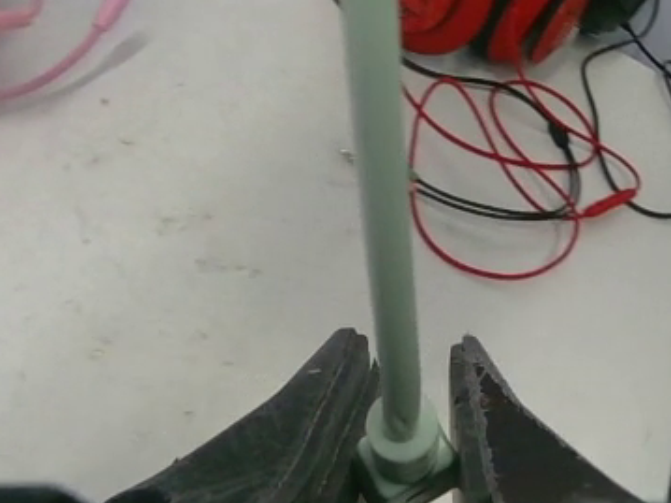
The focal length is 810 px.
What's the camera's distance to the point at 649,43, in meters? about 0.653 m
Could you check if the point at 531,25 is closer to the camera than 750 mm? yes
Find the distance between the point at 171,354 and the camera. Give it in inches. about 13.8 in
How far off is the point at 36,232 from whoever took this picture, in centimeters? about 37.1 cm
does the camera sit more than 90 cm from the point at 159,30 no
